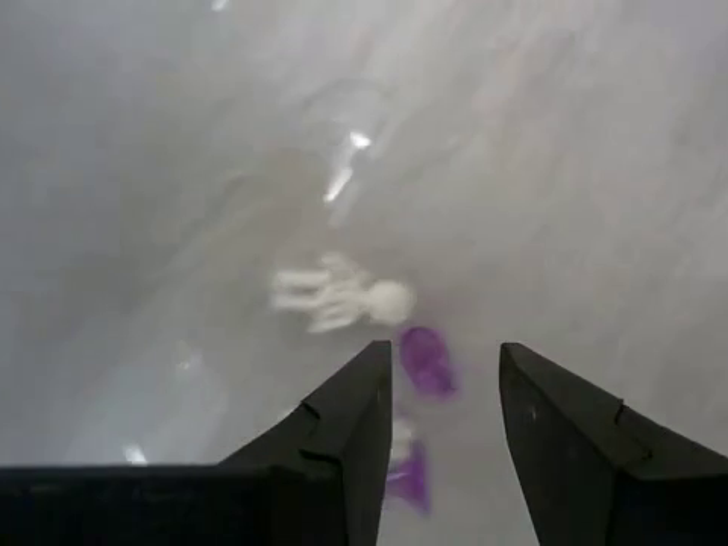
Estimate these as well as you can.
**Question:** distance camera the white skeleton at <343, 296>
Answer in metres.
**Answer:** 0.127

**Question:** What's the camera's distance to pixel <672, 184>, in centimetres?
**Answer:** 14.9

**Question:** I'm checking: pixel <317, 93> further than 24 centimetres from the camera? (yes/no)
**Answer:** No

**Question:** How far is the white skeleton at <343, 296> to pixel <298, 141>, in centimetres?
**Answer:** 4.1

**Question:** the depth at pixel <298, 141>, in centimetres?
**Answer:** 12.6

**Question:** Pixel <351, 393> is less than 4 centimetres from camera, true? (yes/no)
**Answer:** No

